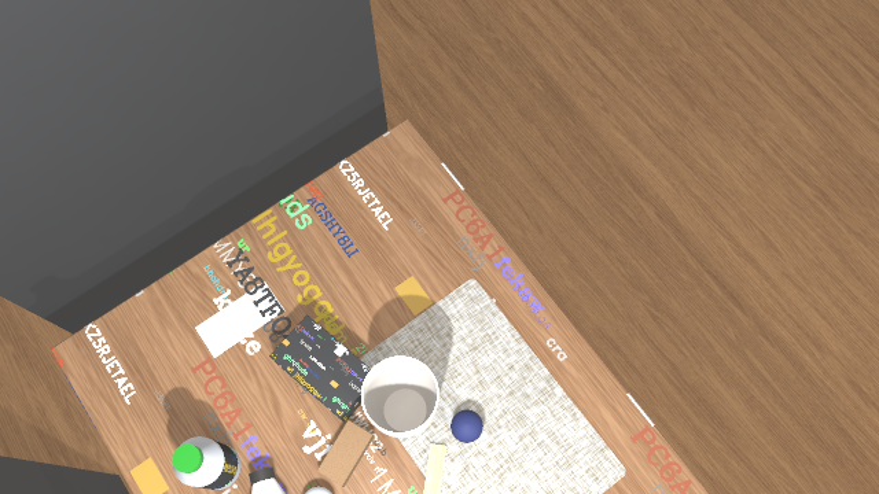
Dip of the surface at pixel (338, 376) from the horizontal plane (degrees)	0
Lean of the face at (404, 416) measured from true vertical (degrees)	90
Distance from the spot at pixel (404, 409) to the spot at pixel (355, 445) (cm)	7.6
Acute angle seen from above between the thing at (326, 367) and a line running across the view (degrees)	40
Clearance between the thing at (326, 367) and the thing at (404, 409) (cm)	1.0
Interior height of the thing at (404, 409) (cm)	12.3
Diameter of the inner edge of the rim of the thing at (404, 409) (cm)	8.2
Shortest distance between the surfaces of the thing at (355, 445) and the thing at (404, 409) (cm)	1.6
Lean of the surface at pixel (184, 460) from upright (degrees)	90
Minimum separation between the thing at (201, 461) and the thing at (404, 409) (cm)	16.9
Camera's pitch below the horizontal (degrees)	71
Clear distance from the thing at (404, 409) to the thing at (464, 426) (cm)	2.6
